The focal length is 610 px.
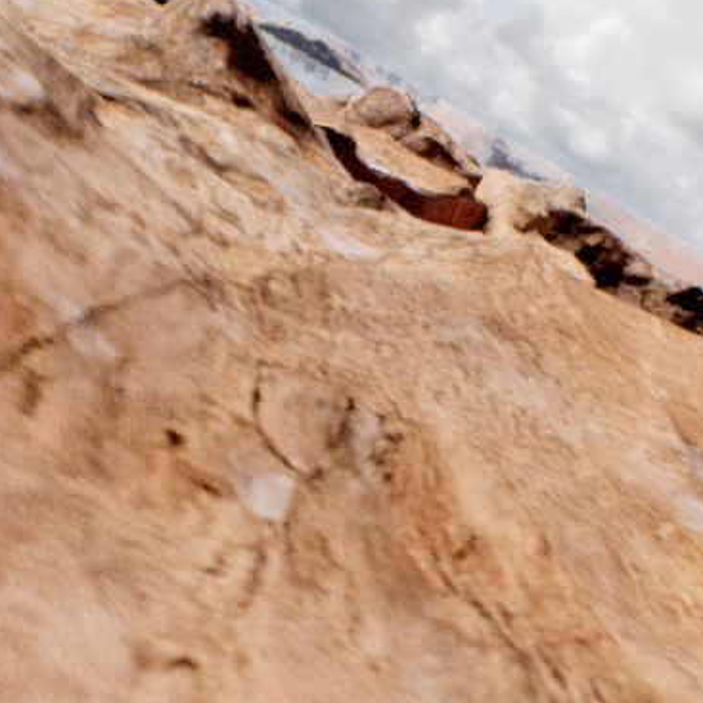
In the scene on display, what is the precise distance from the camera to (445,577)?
541cm

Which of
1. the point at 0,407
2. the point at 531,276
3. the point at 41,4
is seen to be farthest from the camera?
the point at 41,4

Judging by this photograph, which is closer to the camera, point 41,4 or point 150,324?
point 150,324

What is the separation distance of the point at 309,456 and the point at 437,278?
17.7ft

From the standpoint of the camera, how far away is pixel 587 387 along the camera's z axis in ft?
31.2

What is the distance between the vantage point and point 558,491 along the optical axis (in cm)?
731

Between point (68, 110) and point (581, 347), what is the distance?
7.99m

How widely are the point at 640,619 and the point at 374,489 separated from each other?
293 cm

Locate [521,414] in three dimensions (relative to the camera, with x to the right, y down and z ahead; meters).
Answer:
(2.26, 0.90, 8.41)

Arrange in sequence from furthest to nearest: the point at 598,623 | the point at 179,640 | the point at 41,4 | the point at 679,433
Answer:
1. the point at 41,4
2. the point at 679,433
3. the point at 598,623
4. the point at 179,640

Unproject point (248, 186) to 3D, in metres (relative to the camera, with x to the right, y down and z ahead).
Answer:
(-1.67, -2.51, 10.08)

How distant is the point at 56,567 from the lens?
2.68m

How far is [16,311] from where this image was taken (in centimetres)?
411

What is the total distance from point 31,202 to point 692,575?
7915 mm

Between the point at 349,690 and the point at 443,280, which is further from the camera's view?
the point at 443,280

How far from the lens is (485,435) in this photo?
24.7 feet

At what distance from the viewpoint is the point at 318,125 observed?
31872 millimetres

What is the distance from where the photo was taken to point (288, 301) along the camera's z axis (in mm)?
7678

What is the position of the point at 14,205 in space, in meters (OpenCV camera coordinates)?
(-2.65, -1.11, 4.83)

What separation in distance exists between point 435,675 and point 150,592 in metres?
2.36

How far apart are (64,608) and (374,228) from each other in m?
10.5

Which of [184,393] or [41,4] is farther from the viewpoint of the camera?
[41,4]

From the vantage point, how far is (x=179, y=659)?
108 inches
